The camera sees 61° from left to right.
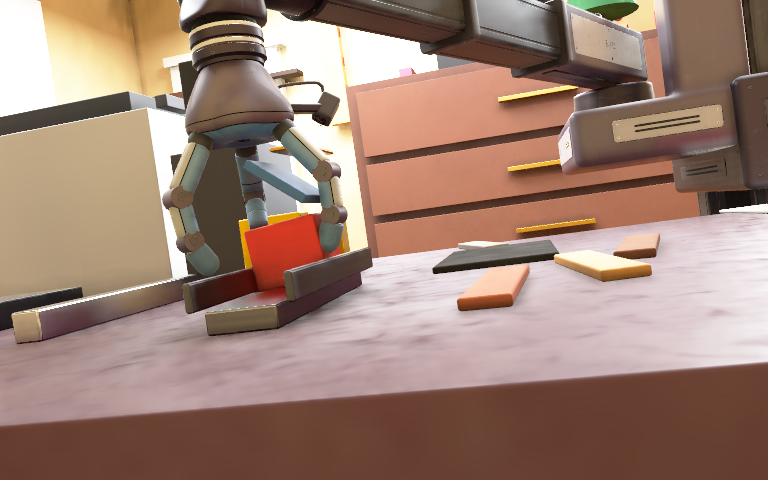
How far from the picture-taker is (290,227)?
1.682 ft

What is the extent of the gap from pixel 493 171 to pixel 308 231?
11.202 ft

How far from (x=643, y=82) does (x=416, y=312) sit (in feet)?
3.062

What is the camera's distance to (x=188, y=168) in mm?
496

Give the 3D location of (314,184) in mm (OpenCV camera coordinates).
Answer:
(-507, -405, 4787)

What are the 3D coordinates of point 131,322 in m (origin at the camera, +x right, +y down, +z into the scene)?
(-0.224, 0.073, 0.583)

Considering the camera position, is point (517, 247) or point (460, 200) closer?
point (517, 247)

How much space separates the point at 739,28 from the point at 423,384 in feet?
3.225

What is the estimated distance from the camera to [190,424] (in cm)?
24.0

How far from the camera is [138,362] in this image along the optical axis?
36.2 centimetres

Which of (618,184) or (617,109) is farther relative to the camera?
(618,184)

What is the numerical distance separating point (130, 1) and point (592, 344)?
5483 millimetres

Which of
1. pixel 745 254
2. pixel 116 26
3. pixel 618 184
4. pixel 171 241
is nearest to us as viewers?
pixel 745 254

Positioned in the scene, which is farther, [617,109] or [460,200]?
[460,200]

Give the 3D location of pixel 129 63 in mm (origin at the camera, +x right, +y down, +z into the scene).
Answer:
(-1904, -1320, 4909)

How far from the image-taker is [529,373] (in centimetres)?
22.4

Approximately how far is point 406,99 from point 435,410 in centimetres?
379.7

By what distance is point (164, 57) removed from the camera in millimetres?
4972

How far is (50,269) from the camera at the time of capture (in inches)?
39.64

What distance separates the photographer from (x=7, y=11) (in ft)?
11.458

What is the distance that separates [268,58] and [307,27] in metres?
0.359

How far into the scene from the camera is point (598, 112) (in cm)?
102.0

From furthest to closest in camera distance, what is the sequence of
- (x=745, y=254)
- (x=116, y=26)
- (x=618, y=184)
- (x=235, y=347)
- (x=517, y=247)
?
(x=116, y=26)
(x=618, y=184)
(x=517, y=247)
(x=745, y=254)
(x=235, y=347)
